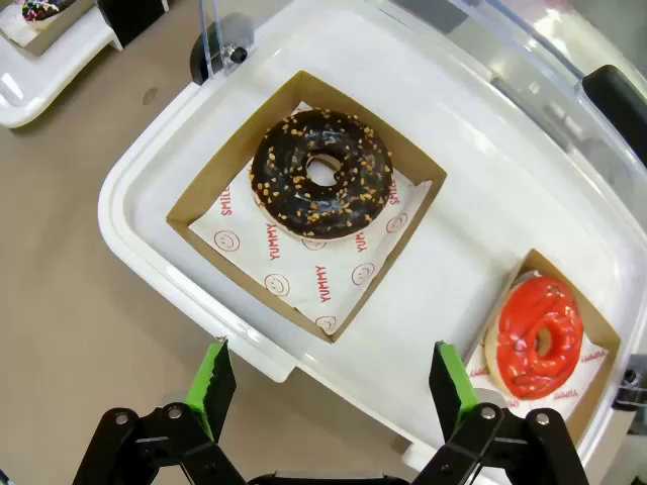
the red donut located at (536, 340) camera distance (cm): 23.5
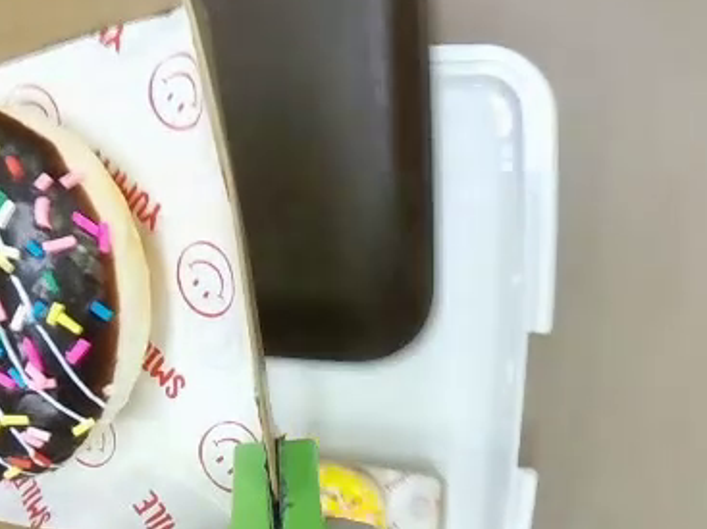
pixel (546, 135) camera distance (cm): 41.9
